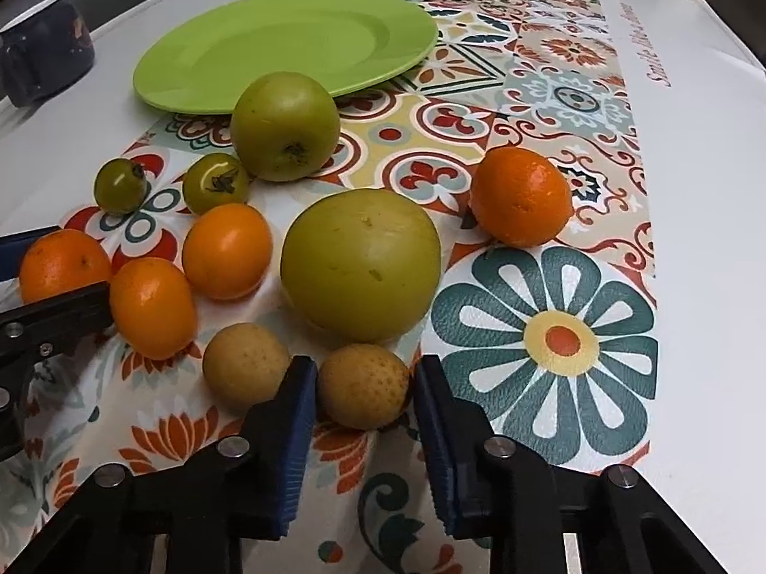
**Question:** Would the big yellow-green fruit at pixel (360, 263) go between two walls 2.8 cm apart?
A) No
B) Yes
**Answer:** A

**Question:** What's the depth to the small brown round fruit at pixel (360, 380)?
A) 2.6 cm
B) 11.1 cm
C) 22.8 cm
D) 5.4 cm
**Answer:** B

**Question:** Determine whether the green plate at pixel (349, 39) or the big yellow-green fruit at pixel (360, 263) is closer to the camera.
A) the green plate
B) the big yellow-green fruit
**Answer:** B

